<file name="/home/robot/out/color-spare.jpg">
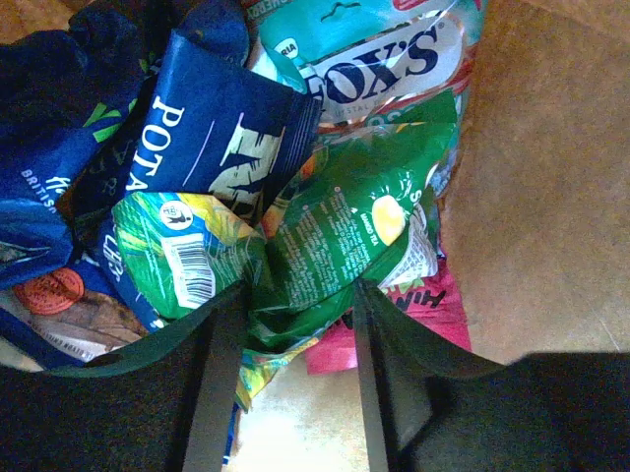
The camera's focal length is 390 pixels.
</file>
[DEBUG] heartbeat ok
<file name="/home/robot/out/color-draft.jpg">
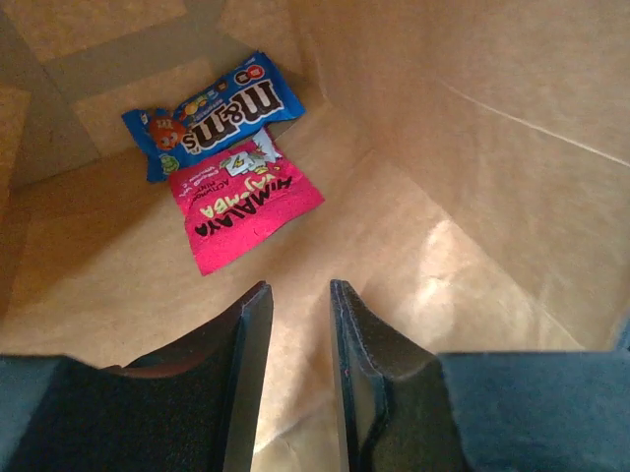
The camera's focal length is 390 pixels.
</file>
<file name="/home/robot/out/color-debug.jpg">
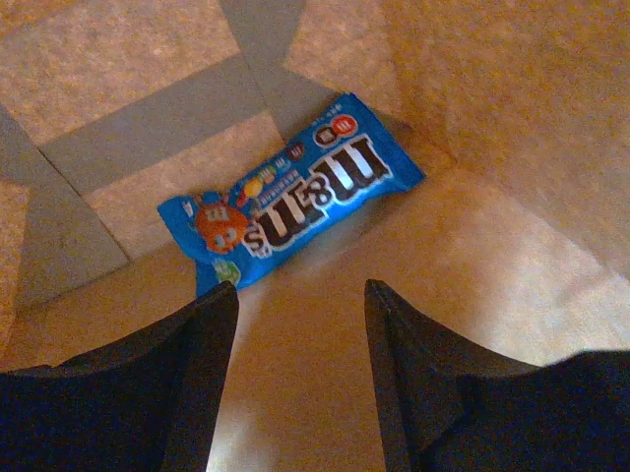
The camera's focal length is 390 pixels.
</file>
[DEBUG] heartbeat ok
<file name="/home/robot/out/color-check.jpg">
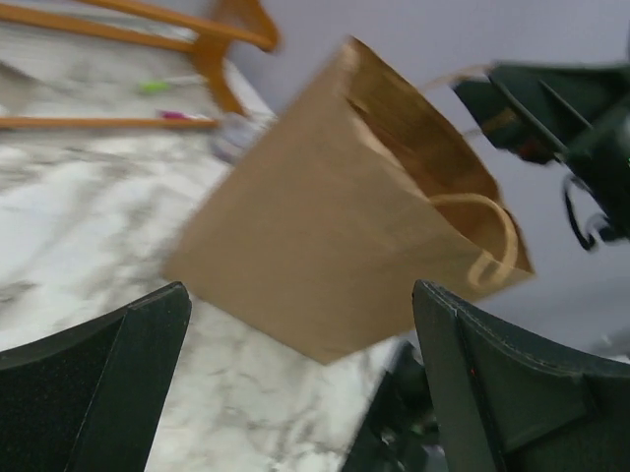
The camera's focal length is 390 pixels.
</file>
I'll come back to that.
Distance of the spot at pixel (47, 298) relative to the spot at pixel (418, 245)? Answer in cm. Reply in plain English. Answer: Just about 34.0 cm.
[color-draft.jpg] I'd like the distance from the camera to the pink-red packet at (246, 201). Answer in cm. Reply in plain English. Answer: It's roughly 25.3 cm from the lens.
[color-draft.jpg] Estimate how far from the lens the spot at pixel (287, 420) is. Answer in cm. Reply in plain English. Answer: 17.1 cm from the camera.
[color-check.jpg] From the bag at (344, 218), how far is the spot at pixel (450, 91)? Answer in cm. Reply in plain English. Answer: I get 49.5 cm.
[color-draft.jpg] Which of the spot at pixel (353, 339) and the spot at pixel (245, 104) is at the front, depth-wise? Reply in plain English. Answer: the spot at pixel (353, 339)
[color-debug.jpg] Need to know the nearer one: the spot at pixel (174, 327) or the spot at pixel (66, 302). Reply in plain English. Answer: The spot at pixel (174, 327), it seems.
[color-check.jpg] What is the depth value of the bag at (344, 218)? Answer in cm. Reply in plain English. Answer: It's roughly 31.0 cm from the lens.
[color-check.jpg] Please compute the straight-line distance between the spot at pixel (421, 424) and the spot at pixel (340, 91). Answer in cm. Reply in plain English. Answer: Close to 52.8 cm.
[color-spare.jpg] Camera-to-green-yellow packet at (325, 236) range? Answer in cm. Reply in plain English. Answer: Roughly 13.0 cm.
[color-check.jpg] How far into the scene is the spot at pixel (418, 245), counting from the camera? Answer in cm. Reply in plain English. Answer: That's 30.3 cm.
